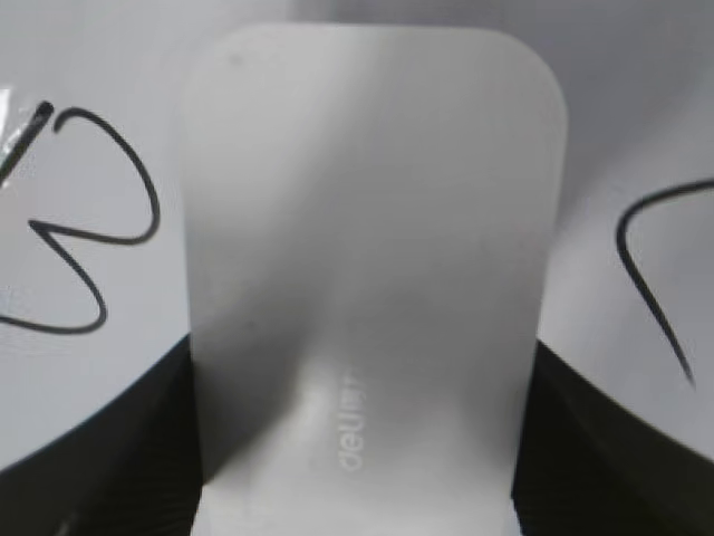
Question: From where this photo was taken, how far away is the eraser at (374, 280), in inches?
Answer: around 3.6 inches

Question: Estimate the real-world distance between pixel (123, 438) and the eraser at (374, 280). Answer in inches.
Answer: around 1.7 inches

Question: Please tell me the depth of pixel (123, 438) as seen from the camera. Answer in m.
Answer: around 0.077 metres

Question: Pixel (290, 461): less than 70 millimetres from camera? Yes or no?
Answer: no

